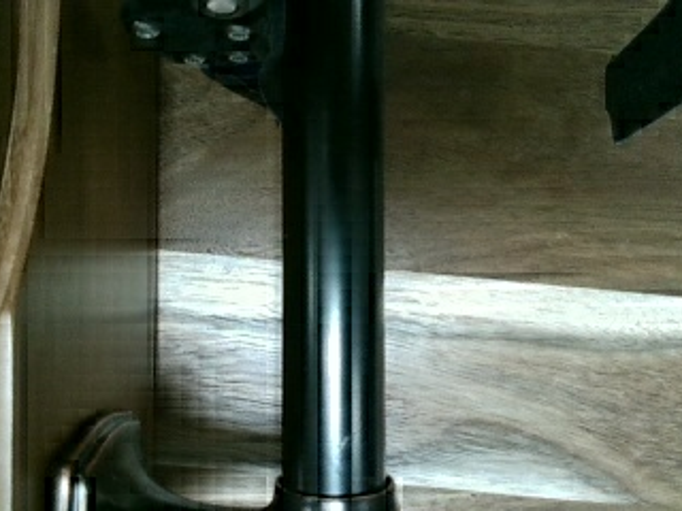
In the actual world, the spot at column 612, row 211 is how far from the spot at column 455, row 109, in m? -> About 0.059 m apart.
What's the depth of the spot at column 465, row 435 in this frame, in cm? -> 20.5 cm or so.
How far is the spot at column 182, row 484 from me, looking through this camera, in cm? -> Somewhere near 19.8 cm.
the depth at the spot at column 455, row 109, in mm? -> It's roughly 205 mm from the lens.
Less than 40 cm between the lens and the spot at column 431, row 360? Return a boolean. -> True
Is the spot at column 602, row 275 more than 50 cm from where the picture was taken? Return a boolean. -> False
